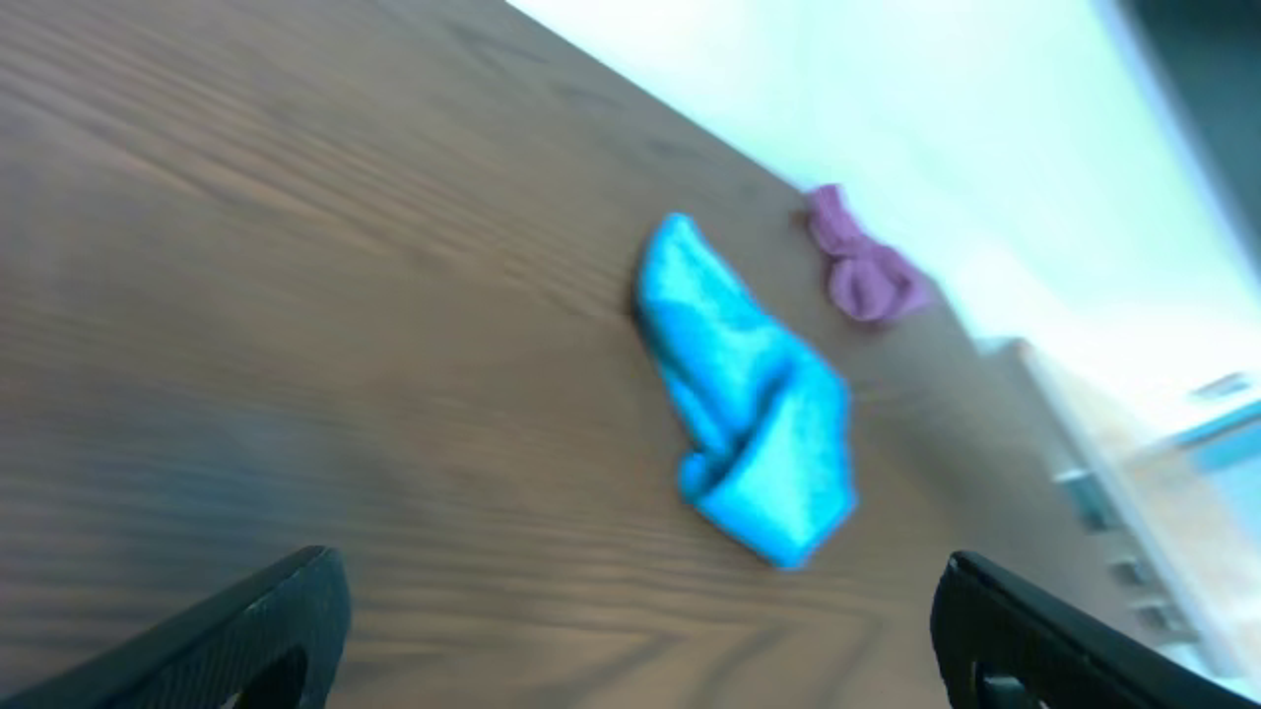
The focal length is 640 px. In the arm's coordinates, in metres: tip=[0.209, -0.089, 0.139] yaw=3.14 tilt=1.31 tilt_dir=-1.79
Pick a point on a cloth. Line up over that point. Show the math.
Cloth: at (759, 392)
Where the gripper would land: below the picture
Offset right in the picture ~ 0.190 m
Offset up in the picture ~ 0.219 m
Picture right, in the arm's axes = (cos(yaw), sin(yaw)) = (cos(3.14), sin(3.14)) = (-1.000, 0.002)
Picture up, in the arm's axes = (-sin(yaw), cos(yaw)) = (-0.002, -1.000)
Move = offset right * picture right + offset up * picture up = 0.190 * (-1.000, 0.002) + 0.219 * (-0.002, -1.000) = (-0.190, -0.219) m
Target = tip + move = (0.209, -0.089) + (-0.190, -0.219) = (0.019, -0.308) m
Distance to move = sqrt((-0.190)**2 + (-0.219)**2) = 0.290 m
Already lined up (within 0.02 m)? 0.290 >= 0.02, so no
